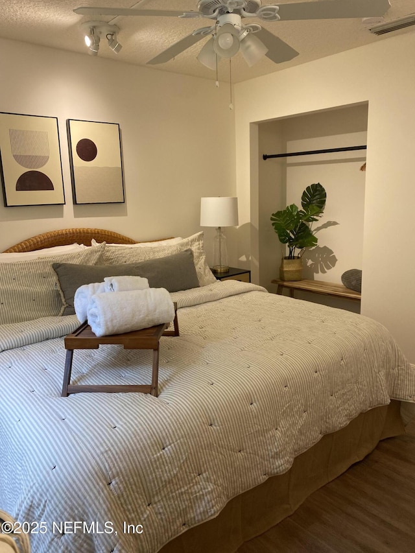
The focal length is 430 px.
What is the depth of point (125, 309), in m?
1.71
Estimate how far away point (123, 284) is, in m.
1.91
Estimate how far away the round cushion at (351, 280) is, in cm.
378.1
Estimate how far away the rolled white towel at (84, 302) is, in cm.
186.7
